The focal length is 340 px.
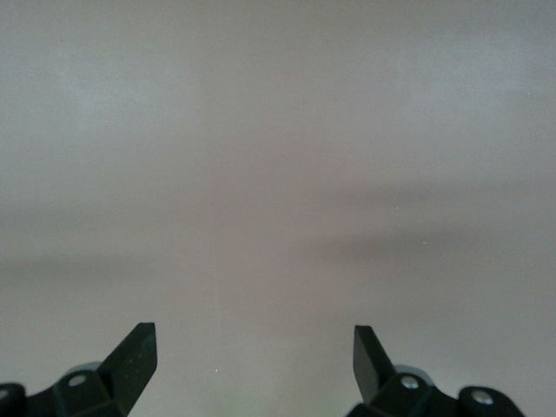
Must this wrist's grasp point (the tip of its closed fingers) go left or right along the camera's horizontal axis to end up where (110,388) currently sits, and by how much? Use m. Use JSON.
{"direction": "left", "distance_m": 0.047}

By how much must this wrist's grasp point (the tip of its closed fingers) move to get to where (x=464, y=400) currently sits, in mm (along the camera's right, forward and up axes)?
(63, -69, 5)

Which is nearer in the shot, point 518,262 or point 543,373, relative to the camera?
point 518,262

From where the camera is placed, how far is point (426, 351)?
612 millimetres

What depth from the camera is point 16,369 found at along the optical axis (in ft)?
1.90

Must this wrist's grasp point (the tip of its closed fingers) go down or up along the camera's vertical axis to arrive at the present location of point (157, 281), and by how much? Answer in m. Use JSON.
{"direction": "down", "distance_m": 0.060}

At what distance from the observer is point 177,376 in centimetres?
60.0

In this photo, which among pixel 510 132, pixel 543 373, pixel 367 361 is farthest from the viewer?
pixel 543 373

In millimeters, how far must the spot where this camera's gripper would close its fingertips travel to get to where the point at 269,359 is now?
484

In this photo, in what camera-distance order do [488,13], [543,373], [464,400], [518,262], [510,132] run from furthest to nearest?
[543,373] → [518,262] → [510,132] → [488,13] → [464,400]

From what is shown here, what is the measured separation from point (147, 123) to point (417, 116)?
408 millimetres

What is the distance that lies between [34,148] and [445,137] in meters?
0.62

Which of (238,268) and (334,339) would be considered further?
(334,339)

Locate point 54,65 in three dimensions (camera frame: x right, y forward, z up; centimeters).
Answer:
(-31.9, 47.1, 20.4)

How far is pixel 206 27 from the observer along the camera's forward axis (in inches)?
18.47

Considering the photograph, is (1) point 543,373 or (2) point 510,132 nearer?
(2) point 510,132

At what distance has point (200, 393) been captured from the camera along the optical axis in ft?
2.00

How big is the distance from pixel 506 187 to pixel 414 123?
0.19 metres

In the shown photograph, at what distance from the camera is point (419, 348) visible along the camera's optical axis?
2.001 ft

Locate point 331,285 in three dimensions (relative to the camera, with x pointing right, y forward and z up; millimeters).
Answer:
(87, 572, -129)

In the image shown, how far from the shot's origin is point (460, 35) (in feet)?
1.60

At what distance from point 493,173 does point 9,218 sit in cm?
76.9

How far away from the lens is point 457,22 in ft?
1.59

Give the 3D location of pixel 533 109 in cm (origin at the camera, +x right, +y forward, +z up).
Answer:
(39.6, 52.0, 15.6)

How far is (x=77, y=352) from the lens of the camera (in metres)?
0.58

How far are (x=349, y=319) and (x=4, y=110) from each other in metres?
0.63

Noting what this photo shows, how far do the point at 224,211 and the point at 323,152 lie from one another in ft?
0.59
